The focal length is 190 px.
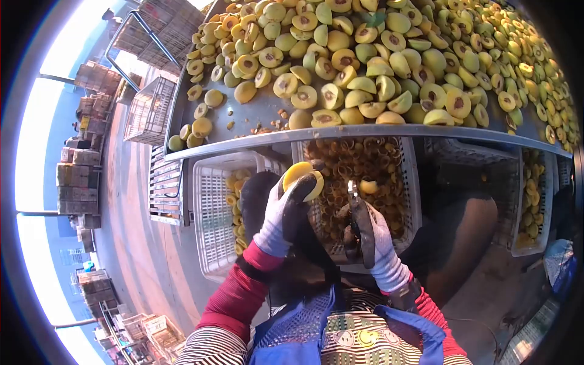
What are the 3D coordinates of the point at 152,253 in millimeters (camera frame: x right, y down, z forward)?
(-1516, 676, 1365)

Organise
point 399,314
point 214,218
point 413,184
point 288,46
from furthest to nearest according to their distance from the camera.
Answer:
point 214,218 → point 413,184 → point 288,46 → point 399,314

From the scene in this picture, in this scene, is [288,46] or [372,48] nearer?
[372,48]

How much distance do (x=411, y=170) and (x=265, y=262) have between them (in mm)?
435

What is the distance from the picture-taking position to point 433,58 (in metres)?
0.27

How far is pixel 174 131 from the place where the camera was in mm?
547

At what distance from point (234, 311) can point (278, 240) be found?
159mm

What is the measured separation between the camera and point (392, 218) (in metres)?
0.58

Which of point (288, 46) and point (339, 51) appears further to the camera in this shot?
point (288, 46)

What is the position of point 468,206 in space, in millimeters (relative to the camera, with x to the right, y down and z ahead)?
(309, 34, 238)

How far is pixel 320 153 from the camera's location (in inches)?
24.71

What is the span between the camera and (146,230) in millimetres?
1394

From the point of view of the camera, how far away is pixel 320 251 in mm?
374

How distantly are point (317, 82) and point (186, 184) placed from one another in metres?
0.89

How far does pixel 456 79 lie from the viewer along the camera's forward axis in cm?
26.0

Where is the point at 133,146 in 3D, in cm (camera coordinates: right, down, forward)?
(-206.4, -50.3, 156.9)

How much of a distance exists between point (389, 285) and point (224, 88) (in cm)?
68.3

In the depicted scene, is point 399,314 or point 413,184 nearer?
point 399,314

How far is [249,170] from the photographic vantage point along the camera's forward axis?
89.4cm

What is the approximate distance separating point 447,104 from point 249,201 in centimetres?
48.5

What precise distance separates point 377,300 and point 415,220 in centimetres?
24.8

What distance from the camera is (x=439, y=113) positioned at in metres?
0.25

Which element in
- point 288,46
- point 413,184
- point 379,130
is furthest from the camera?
point 413,184
